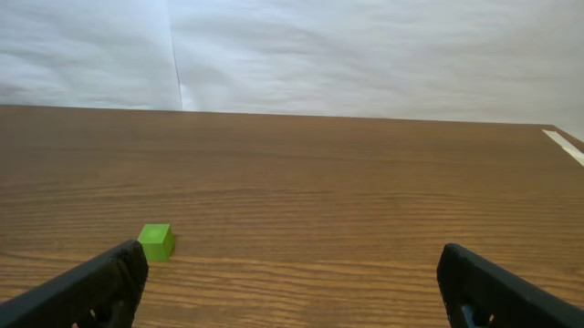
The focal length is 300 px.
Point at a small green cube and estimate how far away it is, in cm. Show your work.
Location: (157, 238)
Opposite edges: (156, 224), (156, 261)
Size in the image = 261 − 224 = 37 px
True size ≈ 3.7 cm
Distance from the camera = focal length × true size / size in the image = 300 × 3.7 / 37 = 30.0 cm
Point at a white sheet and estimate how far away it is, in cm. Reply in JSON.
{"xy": [88, 58], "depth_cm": 57.9}
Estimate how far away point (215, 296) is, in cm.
27.2
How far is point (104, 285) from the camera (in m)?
0.077
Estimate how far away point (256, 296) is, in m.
0.273
